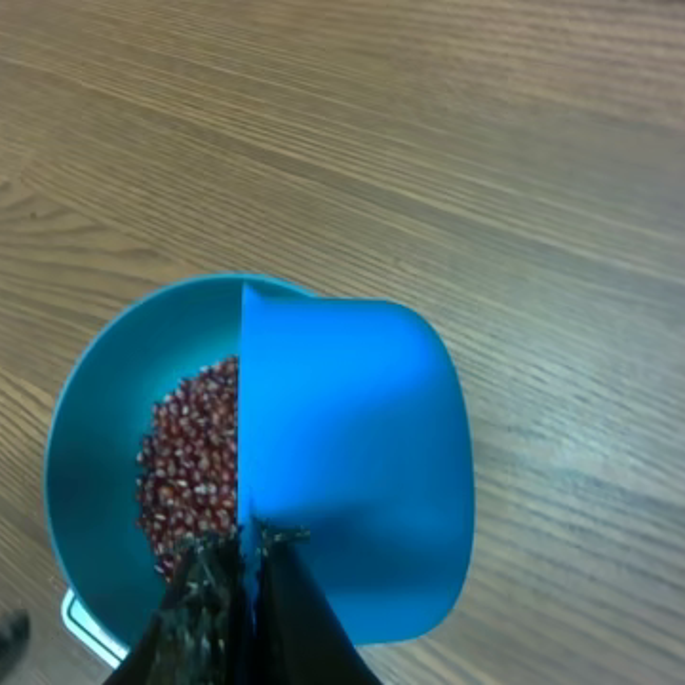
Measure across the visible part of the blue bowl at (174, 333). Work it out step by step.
Physical size: about 14.9 cm
Opposite edges: (69, 579), (220, 274)
Size in the image = sqrt((220 - 69)^2 + (579 - 274)^2) = 340 px
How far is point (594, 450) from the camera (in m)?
0.31
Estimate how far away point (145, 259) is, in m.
0.41
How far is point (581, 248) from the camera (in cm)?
32.9
